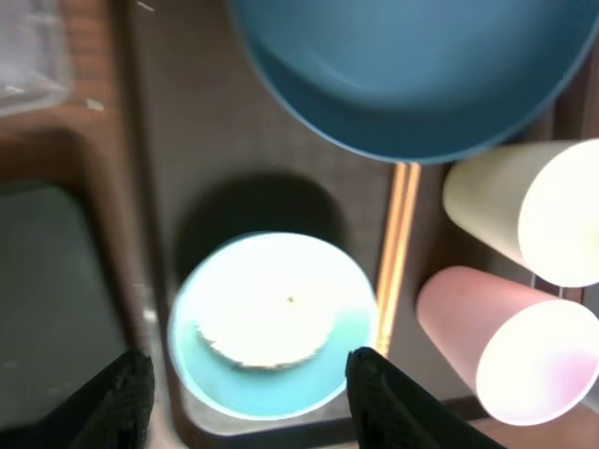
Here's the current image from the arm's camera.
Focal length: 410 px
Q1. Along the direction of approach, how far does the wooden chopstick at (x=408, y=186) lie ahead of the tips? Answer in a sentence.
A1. Measured along the approach axis, the fingertips are short of the wooden chopstick at (x=408, y=186) by 18 cm.

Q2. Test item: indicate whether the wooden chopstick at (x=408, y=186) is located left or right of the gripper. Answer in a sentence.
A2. The side of the gripper that the wooden chopstick at (x=408, y=186) is on is the right.

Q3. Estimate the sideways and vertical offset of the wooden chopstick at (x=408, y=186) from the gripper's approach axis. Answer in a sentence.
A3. The alignment correction needed for the wooden chopstick at (x=408, y=186) in the end effector's frame is 11 cm to the right and 2 cm down.

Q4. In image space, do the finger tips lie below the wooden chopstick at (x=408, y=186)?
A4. Yes.

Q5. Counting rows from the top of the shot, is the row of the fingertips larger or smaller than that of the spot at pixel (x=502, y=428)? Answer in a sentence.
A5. The row number is smaller for the fingertips.

